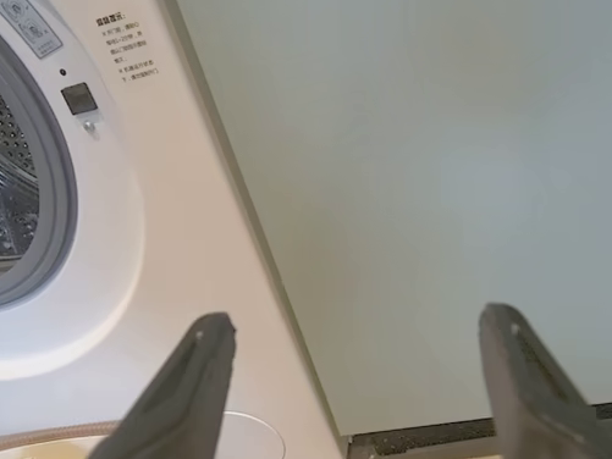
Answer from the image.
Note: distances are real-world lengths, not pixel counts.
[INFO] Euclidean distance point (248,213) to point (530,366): 17 inches
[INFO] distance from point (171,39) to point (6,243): 12 inches
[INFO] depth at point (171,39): 17 inches
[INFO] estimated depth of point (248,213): 20 inches
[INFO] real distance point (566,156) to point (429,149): 4 inches
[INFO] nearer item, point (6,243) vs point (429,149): Point (429,149)
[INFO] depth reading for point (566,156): 18 inches
